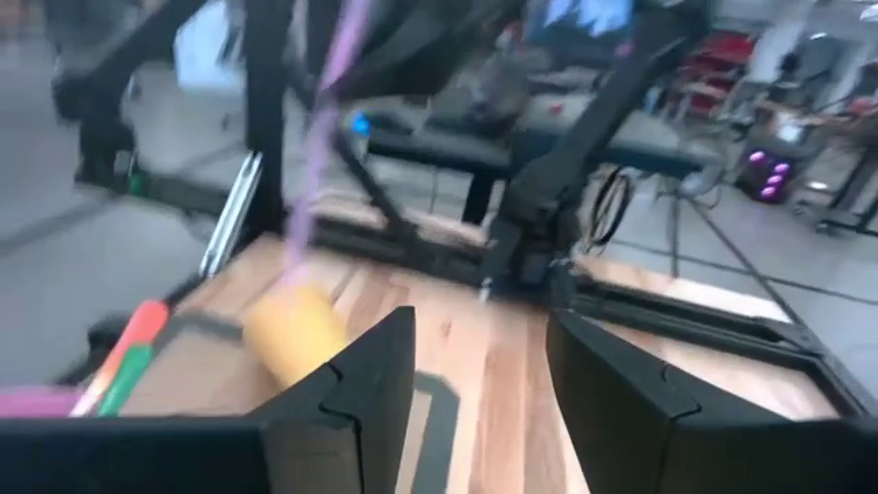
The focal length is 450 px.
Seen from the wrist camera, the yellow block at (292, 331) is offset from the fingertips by 130 mm left.
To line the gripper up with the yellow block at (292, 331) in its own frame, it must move 132 mm down.
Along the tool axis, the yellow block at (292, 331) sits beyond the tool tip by 217 mm.
